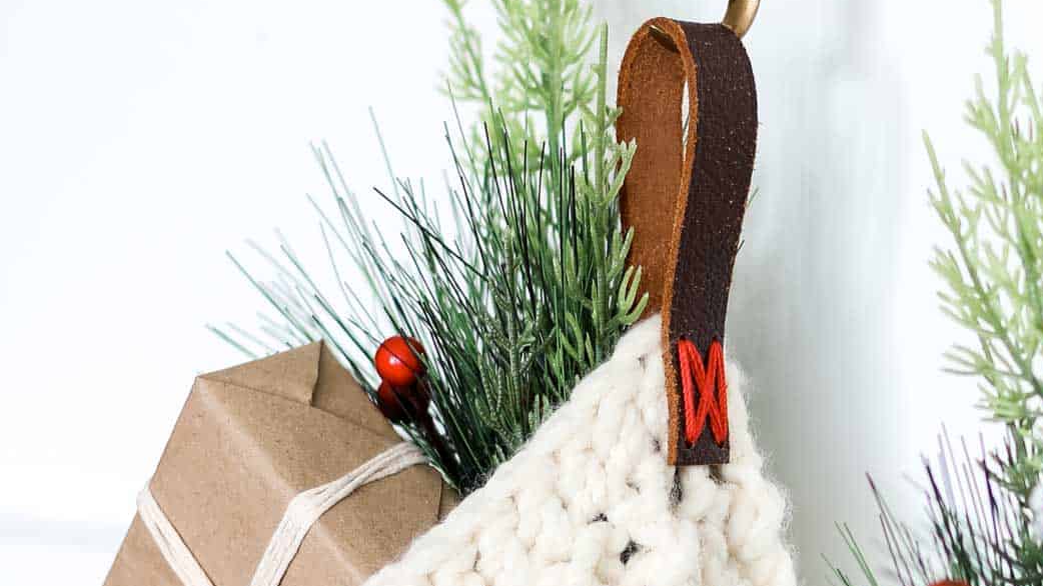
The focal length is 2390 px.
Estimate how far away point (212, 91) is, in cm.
69.5
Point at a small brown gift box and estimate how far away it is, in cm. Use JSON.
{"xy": [247, 505], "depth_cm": 59.0}
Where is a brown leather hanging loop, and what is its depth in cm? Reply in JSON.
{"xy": [687, 208], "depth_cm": 55.7}
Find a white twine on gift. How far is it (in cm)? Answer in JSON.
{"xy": [263, 577], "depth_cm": 58.6}
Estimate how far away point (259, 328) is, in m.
0.699
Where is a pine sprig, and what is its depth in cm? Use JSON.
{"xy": [1038, 271], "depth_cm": 51.8}
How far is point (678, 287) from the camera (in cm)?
56.1
